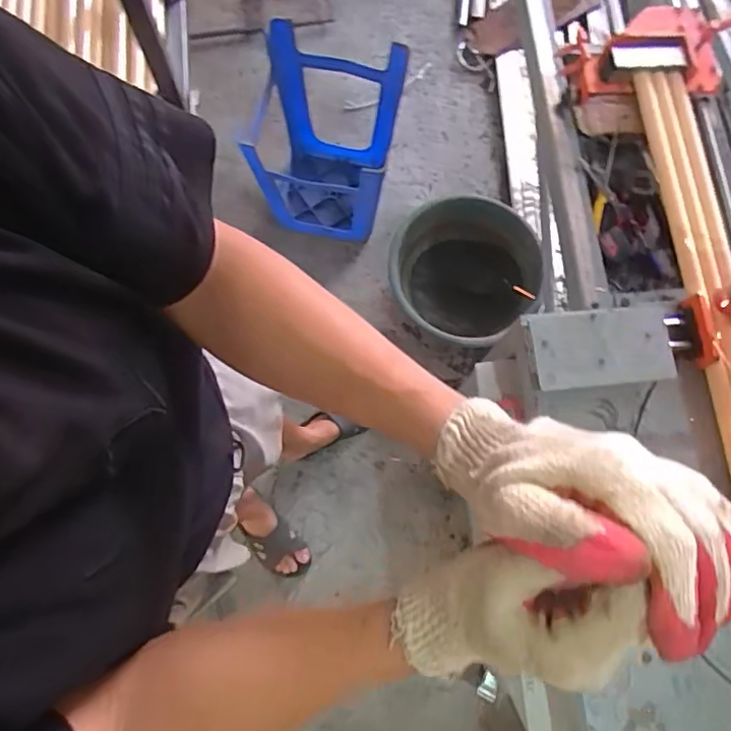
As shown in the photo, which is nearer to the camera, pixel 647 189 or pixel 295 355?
pixel 295 355

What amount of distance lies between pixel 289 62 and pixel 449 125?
0.569 metres

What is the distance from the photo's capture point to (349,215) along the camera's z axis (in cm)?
159.1

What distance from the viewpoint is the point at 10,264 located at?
25.4cm

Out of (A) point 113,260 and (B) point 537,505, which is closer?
(B) point 537,505

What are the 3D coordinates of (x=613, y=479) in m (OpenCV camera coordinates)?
(0.112, 0.051, 0.257)

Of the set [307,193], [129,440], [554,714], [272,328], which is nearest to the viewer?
[129,440]

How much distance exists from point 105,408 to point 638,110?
1023 mm

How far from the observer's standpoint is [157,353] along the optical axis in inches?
14.44

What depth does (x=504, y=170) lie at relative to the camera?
1688 millimetres

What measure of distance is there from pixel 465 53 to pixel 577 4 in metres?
0.419

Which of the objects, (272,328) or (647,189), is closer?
(272,328)

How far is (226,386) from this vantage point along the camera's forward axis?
742 mm

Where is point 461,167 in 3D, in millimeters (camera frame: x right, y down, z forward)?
(290, -597, 1720)

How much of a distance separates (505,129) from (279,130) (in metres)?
0.694

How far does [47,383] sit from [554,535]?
0.232 metres

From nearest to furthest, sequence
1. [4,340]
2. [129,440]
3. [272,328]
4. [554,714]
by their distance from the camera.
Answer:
[4,340] → [129,440] → [272,328] → [554,714]

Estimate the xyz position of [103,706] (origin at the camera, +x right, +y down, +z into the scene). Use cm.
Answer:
(-15.3, 20.0, 37.1)

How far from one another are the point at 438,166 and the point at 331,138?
1.135 feet

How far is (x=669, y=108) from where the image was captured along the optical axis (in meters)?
0.951

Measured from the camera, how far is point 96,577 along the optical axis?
0.324 metres

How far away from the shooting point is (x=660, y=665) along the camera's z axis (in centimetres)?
73.4

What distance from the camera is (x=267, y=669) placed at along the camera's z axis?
36.6 cm
